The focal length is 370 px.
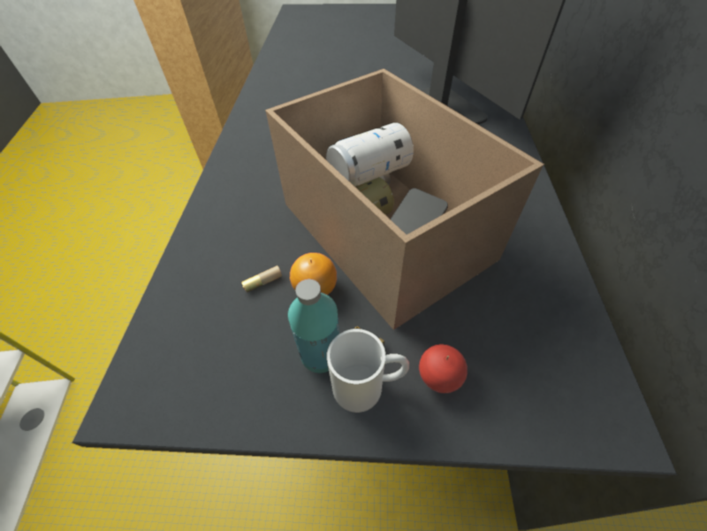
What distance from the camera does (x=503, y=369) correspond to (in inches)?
22.71

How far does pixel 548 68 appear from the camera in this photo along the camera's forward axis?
1.097m

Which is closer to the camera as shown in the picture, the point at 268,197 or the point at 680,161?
the point at 680,161

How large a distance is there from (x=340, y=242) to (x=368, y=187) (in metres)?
0.146

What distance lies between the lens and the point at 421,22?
3.222 ft

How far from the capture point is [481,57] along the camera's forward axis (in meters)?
0.847

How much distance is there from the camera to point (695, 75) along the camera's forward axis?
0.592m

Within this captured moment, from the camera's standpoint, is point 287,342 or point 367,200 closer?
point 367,200

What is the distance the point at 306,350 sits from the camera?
0.523 metres

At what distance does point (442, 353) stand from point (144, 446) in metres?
0.439

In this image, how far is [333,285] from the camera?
0.637 meters

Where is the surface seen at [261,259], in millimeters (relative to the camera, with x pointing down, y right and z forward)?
(-11, -180, 723)

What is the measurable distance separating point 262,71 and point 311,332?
1.065 meters

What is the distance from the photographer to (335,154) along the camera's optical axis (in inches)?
26.29

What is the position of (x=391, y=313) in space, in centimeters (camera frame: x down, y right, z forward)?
(7.8, 6.1, 59.8)

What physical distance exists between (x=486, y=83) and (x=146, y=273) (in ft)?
5.879

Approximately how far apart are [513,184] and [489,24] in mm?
489

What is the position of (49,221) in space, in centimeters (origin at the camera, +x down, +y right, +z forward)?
(-25.5, -176.8, 215.7)

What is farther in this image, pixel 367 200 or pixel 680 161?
pixel 680 161

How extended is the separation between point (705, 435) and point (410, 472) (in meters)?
0.968

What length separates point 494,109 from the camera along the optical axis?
104.8 cm
